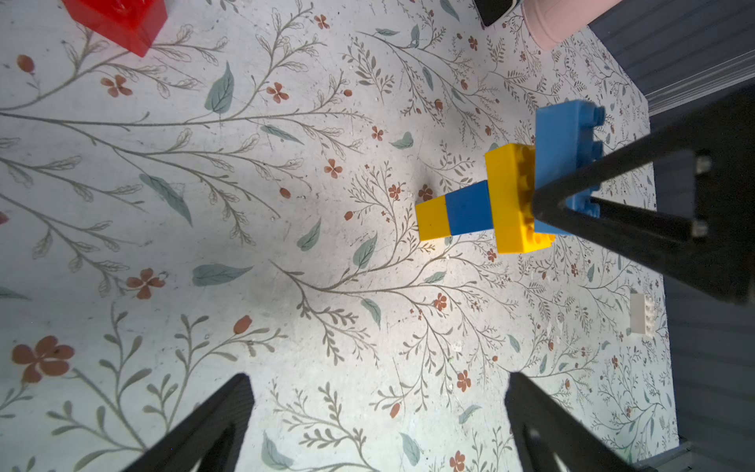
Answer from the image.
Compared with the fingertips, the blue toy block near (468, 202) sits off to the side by 6 centimeters to the right.
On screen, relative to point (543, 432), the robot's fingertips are higher.
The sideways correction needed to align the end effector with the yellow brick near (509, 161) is 7 centimeters to the right.
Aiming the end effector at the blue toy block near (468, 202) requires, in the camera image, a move up.
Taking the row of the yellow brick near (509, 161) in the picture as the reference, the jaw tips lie below it.
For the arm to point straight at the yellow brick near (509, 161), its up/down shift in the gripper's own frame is 6 centimeters up.
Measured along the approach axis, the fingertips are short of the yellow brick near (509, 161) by 8 centimeters.
